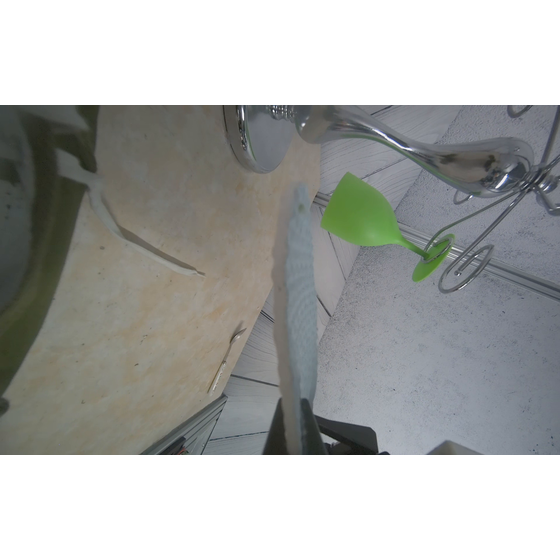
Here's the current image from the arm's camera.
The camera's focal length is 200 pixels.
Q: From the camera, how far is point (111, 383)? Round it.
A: About 23 centimetres
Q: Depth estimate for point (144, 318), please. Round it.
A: About 23 centimetres
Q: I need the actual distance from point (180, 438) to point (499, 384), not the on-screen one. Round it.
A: About 105 centimetres
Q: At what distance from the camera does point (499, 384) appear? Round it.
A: About 70 centimetres
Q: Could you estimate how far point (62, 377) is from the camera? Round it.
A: About 17 centimetres
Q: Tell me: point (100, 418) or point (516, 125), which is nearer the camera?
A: Point (100, 418)
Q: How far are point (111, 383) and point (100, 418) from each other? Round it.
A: About 5 centimetres
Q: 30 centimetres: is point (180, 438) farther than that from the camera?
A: Yep
